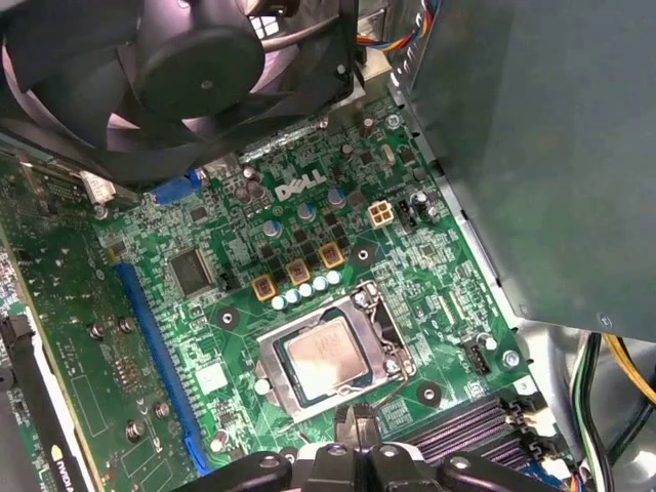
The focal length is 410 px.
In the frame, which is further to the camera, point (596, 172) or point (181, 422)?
point (181, 422)

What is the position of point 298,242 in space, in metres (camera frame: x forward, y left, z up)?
(0.204, 0.015, 0.004)

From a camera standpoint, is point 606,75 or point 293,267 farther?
point 293,267

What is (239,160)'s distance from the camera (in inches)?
8.20

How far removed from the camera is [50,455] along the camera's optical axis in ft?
0.430

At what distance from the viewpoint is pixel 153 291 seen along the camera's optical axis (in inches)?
8.08

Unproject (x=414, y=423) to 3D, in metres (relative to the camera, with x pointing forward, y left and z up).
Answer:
(0.195, -0.042, -0.083)

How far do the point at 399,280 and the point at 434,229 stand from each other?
0.031 m

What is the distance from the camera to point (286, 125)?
6.35 inches

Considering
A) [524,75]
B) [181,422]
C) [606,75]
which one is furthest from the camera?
[181,422]

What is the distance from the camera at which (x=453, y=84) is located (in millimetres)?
160

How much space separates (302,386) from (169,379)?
63 mm

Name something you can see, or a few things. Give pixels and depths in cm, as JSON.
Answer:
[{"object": "green board", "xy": [115, 395], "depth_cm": 15.2}, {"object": "cpu", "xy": [326, 357], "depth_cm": 19.4}]

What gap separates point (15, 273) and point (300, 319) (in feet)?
0.373

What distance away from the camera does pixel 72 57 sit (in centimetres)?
9.3

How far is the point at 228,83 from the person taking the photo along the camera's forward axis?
4.58 inches

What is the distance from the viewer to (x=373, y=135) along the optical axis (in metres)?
0.208

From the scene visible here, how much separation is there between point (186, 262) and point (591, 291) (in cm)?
17.4
